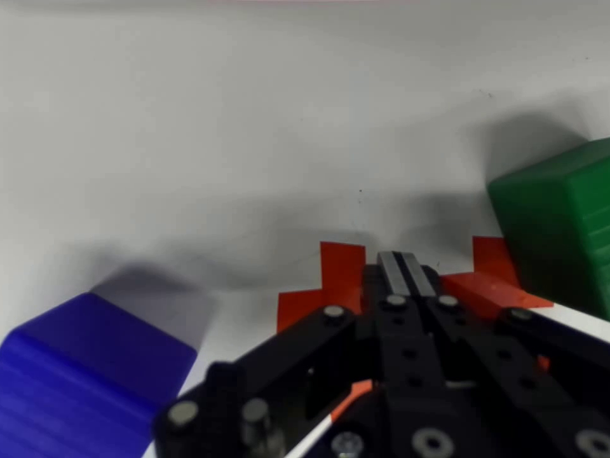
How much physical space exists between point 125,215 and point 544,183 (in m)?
0.150

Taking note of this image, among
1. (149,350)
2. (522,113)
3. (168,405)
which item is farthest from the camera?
(522,113)

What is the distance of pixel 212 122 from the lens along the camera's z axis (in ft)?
0.557

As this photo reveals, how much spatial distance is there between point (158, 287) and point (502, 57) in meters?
0.166

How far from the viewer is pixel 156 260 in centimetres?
17.2

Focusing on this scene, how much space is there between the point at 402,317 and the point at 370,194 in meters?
0.072

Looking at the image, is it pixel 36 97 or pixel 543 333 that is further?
pixel 36 97

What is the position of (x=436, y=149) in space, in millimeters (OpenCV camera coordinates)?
(53, -32, 175)

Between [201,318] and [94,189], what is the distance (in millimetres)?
65

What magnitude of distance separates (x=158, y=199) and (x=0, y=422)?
0.085 metres

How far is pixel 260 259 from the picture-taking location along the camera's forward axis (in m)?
0.174

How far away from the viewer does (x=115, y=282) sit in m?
0.171

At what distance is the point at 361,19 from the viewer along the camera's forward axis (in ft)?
0.559

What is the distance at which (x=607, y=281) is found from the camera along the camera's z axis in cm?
13.0

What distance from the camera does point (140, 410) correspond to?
0.124 metres

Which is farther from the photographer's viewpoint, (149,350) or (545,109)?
(545,109)

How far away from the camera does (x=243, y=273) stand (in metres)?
0.174

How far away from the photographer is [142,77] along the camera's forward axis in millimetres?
167

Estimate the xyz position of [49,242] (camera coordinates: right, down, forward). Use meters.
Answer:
(-0.098, 0.005, 0.169)

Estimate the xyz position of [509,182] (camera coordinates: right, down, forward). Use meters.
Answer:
(0.076, -0.017, 0.161)

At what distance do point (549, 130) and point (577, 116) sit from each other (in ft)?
0.044

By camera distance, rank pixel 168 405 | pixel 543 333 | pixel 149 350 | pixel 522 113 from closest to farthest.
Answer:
1. pixel 168 405
2. pixel 543 333
3. pixel 149 350
4. pixel 522 113

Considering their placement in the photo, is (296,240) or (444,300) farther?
(296,240)
